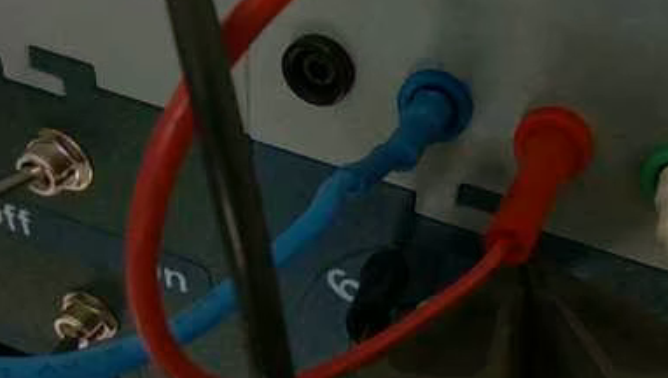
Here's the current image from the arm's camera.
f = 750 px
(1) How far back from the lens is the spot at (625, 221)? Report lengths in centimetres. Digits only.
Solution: 13.2
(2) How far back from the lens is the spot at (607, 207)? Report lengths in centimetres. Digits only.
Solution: 13.2
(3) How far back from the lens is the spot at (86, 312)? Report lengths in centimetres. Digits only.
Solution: 22.1
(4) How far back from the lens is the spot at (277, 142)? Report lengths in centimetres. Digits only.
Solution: 15.9
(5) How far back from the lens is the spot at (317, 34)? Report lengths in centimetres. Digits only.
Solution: 13.9
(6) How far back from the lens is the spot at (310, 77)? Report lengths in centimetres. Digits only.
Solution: 14.4
